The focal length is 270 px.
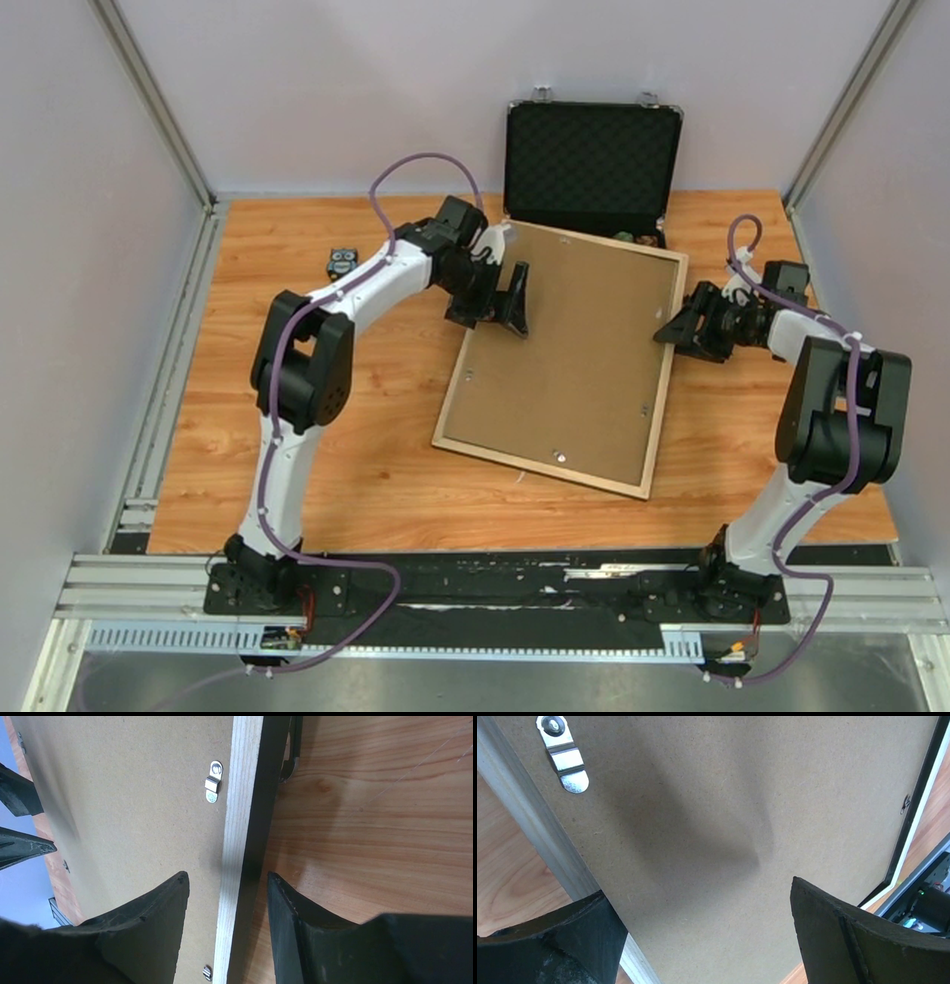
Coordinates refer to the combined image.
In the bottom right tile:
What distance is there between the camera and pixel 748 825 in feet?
0.495

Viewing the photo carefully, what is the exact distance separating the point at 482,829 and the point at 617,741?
96 mm

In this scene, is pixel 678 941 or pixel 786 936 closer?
pixel 678 941

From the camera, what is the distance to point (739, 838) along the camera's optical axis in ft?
0.496

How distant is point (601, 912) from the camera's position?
4.07 inches

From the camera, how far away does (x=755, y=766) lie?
135mm

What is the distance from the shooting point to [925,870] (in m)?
0.467

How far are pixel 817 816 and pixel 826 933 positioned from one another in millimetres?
107

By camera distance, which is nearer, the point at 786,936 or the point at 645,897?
the point at 645,897

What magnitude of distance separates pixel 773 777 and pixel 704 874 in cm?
6.5

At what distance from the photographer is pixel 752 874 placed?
0.172m

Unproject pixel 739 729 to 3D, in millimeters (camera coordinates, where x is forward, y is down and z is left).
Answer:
(120, -54, -12)

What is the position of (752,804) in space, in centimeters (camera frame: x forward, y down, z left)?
(14.6, -2.4, -2.1)

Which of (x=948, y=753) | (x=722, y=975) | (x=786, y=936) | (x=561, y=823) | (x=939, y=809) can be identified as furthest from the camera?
(x=939, y=809)

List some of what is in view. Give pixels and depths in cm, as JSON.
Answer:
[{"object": "panel", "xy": [726, 791], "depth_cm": 13.2}, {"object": "rail", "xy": [526, 817], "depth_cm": 9.1}, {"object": "metal turn clip", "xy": [564, 750], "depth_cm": 8.5}]

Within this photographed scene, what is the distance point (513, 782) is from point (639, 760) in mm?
41

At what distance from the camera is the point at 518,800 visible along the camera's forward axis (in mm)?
87

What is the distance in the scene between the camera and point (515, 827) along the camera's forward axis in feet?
0.463
